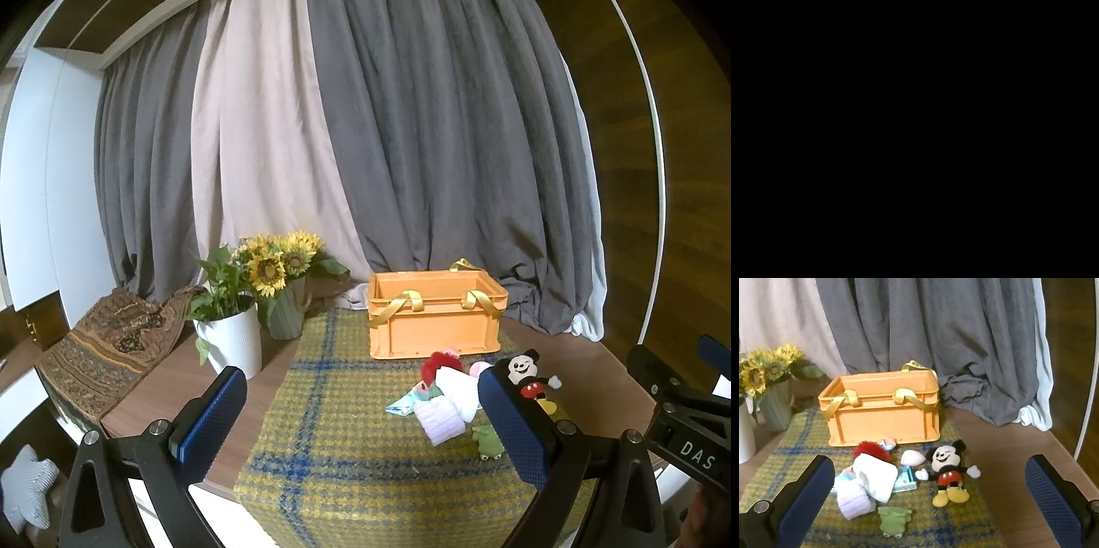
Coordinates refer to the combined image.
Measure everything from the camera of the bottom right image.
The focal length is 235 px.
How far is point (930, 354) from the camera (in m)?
0.758
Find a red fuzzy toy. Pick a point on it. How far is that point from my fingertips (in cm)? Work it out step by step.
Where the fingertips would meet: pixel (930, 451), depth ≈ 12.9 cm
Red fuzzy toy: pixel (870, 451), depth ≈ 44.1 cm
Forward = object depth - fingertip depth = 44.1 - 12.9 = 31.2 cm
Right of the fingertips ≈ -11.6 cm
Down from the fingertips ≈ 9.1 cm
Distance = √(forward² + right² + down²) = √(31.2² + (-11.6)² + 9.1²) = 34.5 cm
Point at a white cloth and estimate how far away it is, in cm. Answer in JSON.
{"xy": [878, 476], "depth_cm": 39.7}
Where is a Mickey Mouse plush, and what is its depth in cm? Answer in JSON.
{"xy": [949, 470], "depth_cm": 42.6}
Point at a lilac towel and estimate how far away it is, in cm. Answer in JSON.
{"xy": [855, 503], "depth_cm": 34.5}
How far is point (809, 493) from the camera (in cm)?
7.8
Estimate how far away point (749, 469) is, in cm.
45.1
